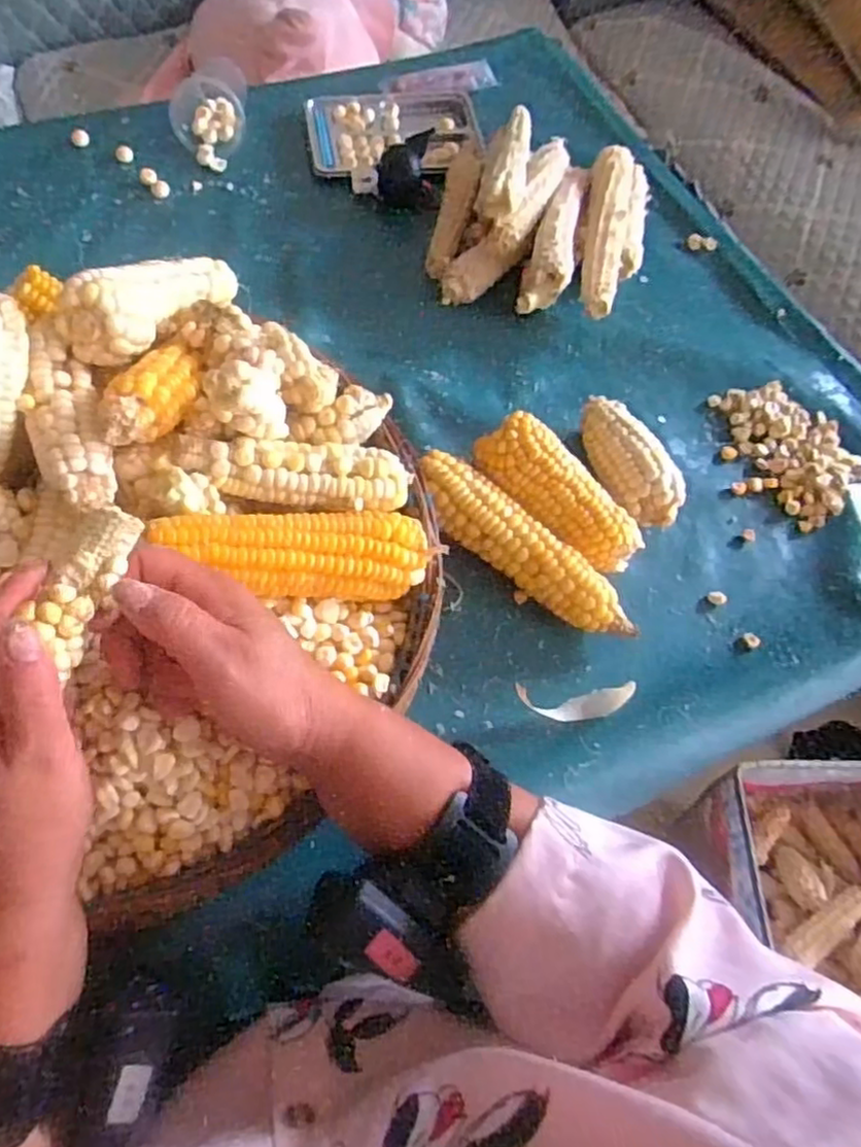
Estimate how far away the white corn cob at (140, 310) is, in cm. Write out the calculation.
Endpoints: (70, 352), (223, 261)
Physical size: about 10.4 cm
Apparent size = sqrt((223 - 70)^2 + (352 - 261)^2) = 178 px
Focal length: about 700 px
Depth = focal length * physical size / apparent size = 700 * 10.4 / 178 = 40.9 cm
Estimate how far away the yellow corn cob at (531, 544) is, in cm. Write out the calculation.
Endpoints: (418, 463), (629, 635)
Physical size: about 17.3 cm
Apparent size = sqrt((629 - 418)^2 + (635 - 463)^2) = 272 px
Depth = focal length * physical size / apparent size = 700 * 17.3 / 272 = 44.5 cm
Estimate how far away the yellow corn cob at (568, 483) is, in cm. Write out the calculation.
Endpoints: (491, 431), (634, 554)
Physical size: about 12.4 cm
Apparent size = sqrt((634 - 491)^2 + (554 - 431)^2) = 189 px
Depth = focal length * physical size / apparent size = 700 * 12.4 / 189 = 45.9 cm
